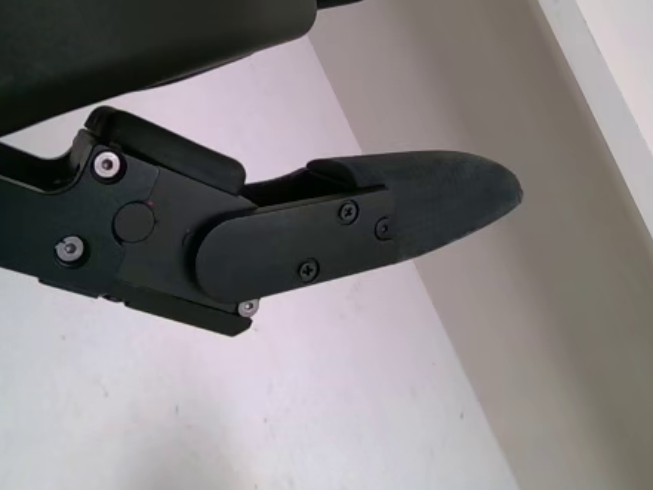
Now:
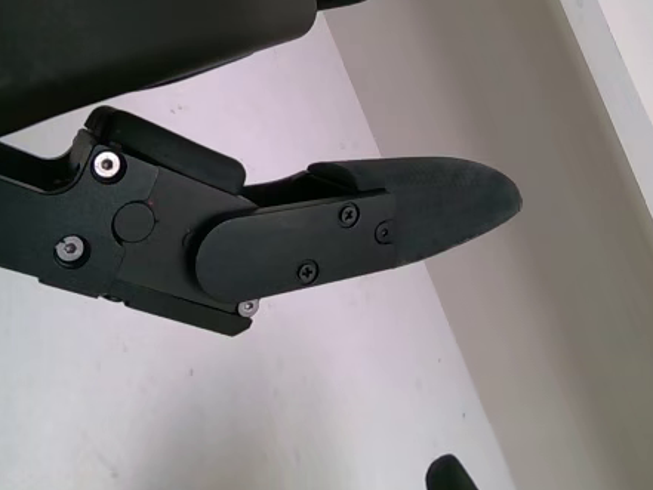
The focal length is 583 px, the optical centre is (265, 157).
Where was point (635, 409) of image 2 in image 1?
[632, 399]
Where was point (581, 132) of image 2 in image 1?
[564, 128]
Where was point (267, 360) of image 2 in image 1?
[255, 380]
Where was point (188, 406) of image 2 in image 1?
[175, 435]
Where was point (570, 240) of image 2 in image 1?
[559, 235]
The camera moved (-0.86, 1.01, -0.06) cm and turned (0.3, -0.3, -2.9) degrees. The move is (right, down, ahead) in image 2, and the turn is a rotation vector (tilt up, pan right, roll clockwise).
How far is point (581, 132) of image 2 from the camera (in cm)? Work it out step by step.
Same point in image 1: (564, 128)
Lens distortion: small
Without the rotation = (564, 128) rotated by (-0.3, 0.3, 2.9) degrees = (569, 146)
Shift in y = 146 - 132 = 14 px
Pixels from centre = 146 - 157 = -11 px
Depth = (focal length · move down - pixels from centre · move ahead) / shift = (583 · 1.01 - (-11) · (-0.06)) / 14 = (588.83 - 0.66) / 14 = 588.17 / 14 = 42.0 cm
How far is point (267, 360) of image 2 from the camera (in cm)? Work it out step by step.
Same point in image 1: (255, 380)
Lens distortion: small
Without the rotation = (255, 380) rotated by (-0.3, 0.3, 2.9) degrees = (247, 383)
Shift in y = 383 - 360 = 23 px
Pixels from centre = 383 - 157 = 226 px
Depth = (focal length · move down - pixels from centre · move ahead) / shift = (583 · 1.01 - 226 · (-0.06)) / 23 = (588.83 - (-13.56)) / 23 = 602.39 / 23 = 26.2 cm
